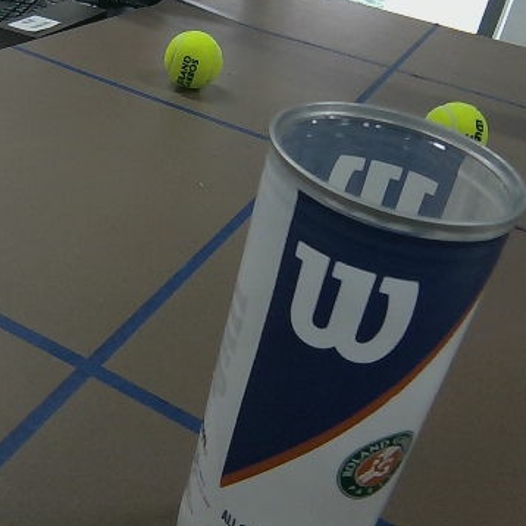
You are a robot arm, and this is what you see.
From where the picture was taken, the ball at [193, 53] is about 79 centimeters away.
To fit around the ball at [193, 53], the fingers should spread 7 centimeters.
